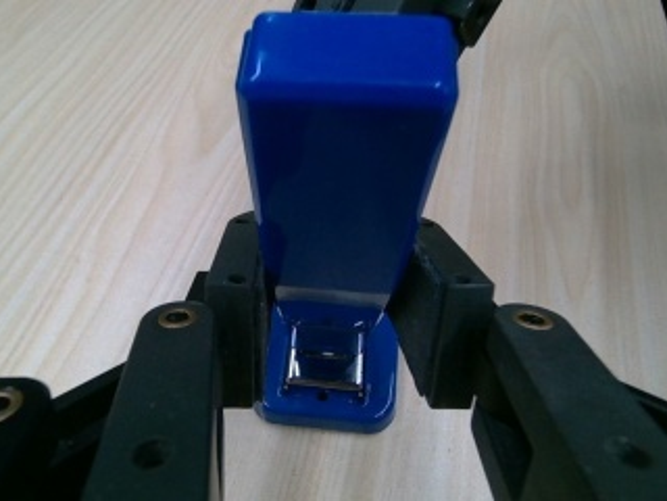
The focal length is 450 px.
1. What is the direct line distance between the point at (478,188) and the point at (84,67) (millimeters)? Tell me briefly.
Between the point at (478,188) and the point at (84,67), the distance is 246 mm.
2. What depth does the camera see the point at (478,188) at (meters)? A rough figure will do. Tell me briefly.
The distance from the camera to the point at (478,188) is 0.22 m.
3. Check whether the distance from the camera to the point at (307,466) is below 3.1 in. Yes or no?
No.
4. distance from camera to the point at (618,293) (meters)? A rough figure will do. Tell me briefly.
The point at (618,293) sits 0.19 m from the camera.
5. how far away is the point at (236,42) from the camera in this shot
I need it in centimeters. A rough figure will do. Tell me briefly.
Relative to the camera, the point at (236,42) sits at a depth of 29 cm.
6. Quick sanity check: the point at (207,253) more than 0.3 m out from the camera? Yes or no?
No.
